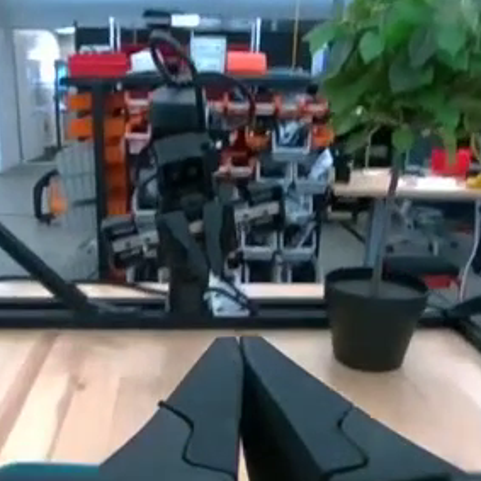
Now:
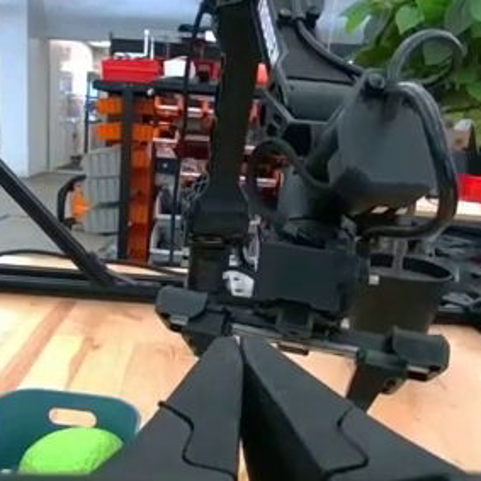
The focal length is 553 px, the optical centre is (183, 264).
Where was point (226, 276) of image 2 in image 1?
[207, 296]
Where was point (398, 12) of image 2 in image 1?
[362, 39]
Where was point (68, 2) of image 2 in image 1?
out of view
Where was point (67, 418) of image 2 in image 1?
out of view
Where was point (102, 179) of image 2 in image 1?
[77, 176]
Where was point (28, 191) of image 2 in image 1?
out of view
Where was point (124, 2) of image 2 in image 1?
out of view
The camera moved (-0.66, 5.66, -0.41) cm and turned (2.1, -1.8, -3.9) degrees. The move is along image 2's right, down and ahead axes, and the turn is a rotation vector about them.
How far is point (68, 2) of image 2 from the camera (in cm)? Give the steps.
Match in image 1: out of view, so can't triangulate
Depth ≈ 464.8 cm
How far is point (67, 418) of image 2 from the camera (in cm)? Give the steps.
Match in image 1: out of view, so can't triangulate
Depth ≈ 41.3 cm
